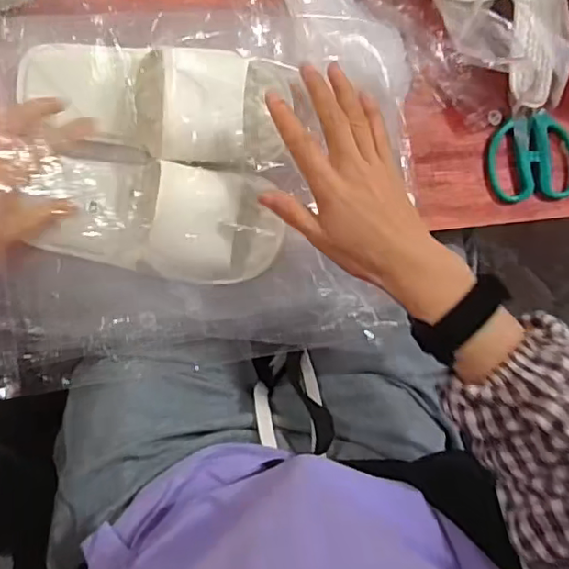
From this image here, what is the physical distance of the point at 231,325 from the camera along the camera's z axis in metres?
0.512

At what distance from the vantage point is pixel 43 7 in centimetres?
44.5

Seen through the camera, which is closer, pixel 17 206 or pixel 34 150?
pixel 34 150

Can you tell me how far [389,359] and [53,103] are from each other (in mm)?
369

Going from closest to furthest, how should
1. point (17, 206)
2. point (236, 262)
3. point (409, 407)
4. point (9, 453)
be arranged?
point (17, 206), point (236, 262), point (409, 407), point (9, 453)

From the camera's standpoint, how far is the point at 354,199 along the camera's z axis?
0.416 meters

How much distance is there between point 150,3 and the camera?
46.9 centimetres

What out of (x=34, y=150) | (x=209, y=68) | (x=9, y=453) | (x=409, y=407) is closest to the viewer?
(x=34, y=150)

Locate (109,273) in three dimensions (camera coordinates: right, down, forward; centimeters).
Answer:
(-15.0, -1.0, 48.0)

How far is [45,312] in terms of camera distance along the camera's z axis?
477mm

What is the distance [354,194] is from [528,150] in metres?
0.230

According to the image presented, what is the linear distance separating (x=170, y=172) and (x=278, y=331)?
0.171 meters

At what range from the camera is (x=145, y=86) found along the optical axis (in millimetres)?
444

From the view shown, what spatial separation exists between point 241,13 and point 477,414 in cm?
36.5

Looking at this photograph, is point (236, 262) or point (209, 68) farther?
point (236, 262)

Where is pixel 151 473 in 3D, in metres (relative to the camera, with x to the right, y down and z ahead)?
(-0.106, 0.142, 0.471)

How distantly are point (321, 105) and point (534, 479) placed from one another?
0.895 feet

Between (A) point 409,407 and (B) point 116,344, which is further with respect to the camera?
(A) point 409,407

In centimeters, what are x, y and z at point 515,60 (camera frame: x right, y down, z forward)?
(19.4, -19.2, 48.3)

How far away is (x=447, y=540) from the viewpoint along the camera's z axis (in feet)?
1.446

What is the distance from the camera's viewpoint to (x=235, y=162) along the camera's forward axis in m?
0.467

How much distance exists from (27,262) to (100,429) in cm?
15.2

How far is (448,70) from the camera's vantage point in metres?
0.516
